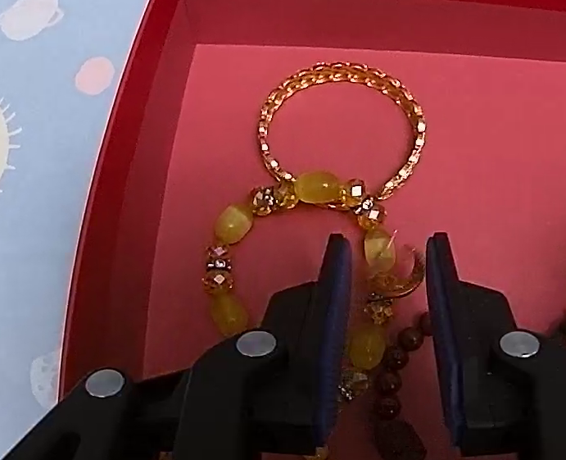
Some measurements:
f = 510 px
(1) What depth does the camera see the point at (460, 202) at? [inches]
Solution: 6.5 inches.
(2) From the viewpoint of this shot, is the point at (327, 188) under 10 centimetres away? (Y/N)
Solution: N.
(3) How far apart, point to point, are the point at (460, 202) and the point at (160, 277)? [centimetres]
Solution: 10.4 centimetres.
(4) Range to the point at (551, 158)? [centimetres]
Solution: 16.8 centimetres.
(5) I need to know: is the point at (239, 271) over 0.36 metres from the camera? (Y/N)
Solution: N.
